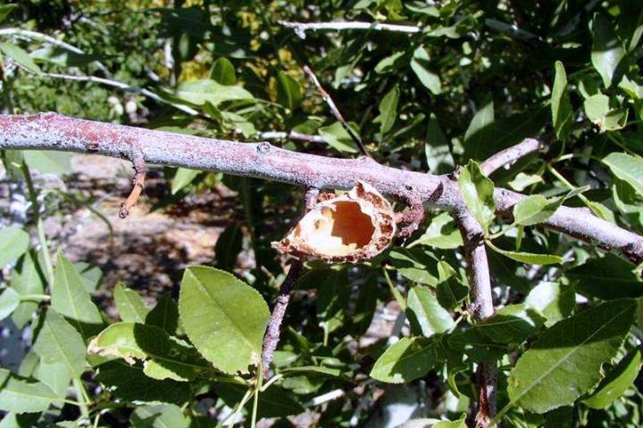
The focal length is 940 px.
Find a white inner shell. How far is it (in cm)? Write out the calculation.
Pixel: (336, 228)
Edge pixels: (293, 234), (372, 226)
Apparent span = √((372 - 293)² + (234 - 226)²) = 79 px
Actual span ≈ 2.2 cm
Depth = focal length × actual span / apparent span = 940 × 2.2 / 79 = 26.2 cm
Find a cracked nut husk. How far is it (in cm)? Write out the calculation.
Pixel: (343, 227)
Edge pixels: (275, 248), (392, 212)
Apparent span = √((392 - 275)² + (248 - 212)²) = 122 px
Actual span ≈ 3.4 cm
Depth = focal length × actual span / apparent span = 940 × 3.4 / 122 = 26.2 cm
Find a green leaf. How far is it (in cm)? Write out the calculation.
Pixel: (570, 357)
Edge pixels: (512, 403), (634, 300)
Apparent span = √((634 - 512)² + (403 - 300)²) = 160 px
Actual span ≈ 4.7 cm
Depth = focal length × actual span / apparent span = 940 × 4.7 / 160 = 27.6 cm
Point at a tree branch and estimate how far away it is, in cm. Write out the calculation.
Pixel: (511, 155)
Edge pixels: (480, 168), (540, 141)
Apparent span = √((540 - 480)² + (168 - 141)²) = 66 px
Actual span ≈ 2.4 cm
Depth = focal length × actual span / apparent span = 940 × 2.4 / 66 = 34.2 cm
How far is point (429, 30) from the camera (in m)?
0.417
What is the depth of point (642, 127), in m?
0.361
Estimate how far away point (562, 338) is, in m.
0.277
